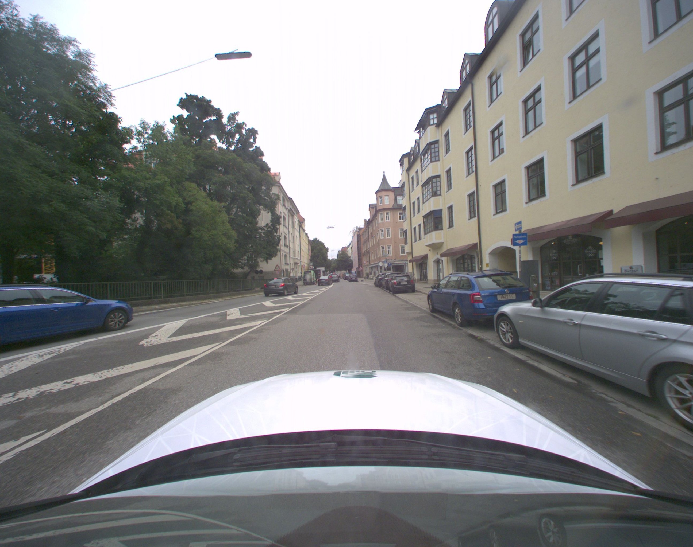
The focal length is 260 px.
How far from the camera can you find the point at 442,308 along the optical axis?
9.09m

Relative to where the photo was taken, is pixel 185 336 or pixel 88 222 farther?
pixel 88 222

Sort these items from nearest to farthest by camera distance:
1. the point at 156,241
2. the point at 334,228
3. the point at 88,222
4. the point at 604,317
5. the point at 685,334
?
the point at 685,334 < the point at 604,317 < the point at 88,222 < the point at 156,241 < the point at 334,228

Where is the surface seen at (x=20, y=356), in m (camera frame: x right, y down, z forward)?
(-6.79, 1.72, 5.33)

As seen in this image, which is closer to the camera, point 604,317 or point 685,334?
point 685,334

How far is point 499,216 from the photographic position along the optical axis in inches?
615

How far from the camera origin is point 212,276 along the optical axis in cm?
2697

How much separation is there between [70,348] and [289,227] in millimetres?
54929

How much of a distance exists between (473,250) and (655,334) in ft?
57.1

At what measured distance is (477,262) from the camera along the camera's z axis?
60.2 ft

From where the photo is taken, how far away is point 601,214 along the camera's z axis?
9.44m

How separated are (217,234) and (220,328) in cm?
1421

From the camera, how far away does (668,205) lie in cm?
707

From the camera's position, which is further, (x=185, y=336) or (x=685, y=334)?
(x=185, y=336)

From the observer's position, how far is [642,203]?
8153mm

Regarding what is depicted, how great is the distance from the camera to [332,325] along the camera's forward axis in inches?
316

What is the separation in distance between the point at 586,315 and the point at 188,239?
81.3 ft

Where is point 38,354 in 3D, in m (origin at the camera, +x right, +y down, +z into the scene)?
(-6.59, 1.71, 5.45)

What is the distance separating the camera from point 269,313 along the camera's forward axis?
1105 cm

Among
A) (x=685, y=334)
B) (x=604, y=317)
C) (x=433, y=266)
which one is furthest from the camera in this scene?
(x=433, y=266)

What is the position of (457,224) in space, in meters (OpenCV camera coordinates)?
(8.68, -3.87, 21.24)

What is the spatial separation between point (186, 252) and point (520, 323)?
2503 cm

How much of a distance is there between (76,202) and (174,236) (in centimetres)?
929
